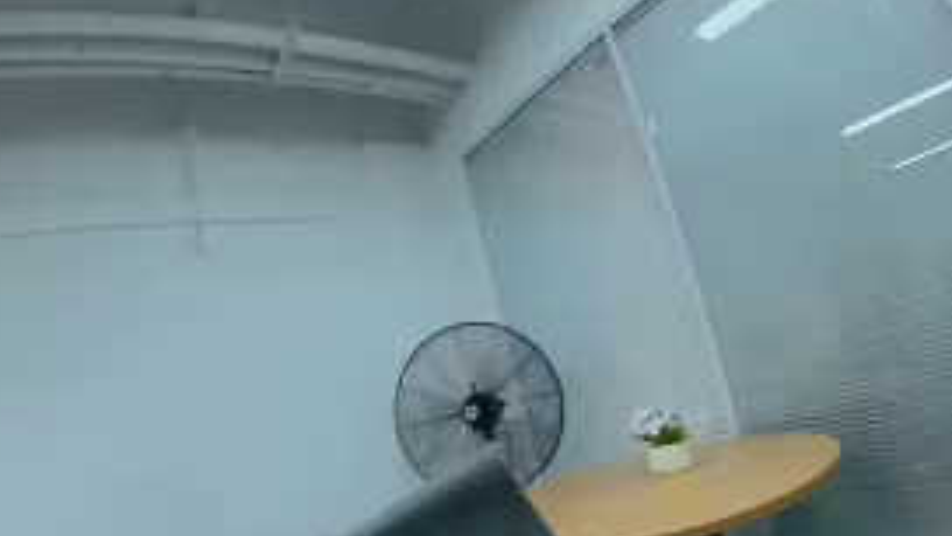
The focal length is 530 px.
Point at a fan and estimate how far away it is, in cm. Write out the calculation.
Pixel: (477, 383)
Edge pixels: (397, 404), (561, 404)
Span in pixels = 561 − 397 = 164 px
Physical span ≈ 72.6 cm
Depth = focal length × physical span ÷ span in pixels = 530 × 72.6 ÷ 164 = 234.6 cm
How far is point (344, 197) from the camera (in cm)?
253.2
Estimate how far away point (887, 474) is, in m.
1.39
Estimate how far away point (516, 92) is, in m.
2.37
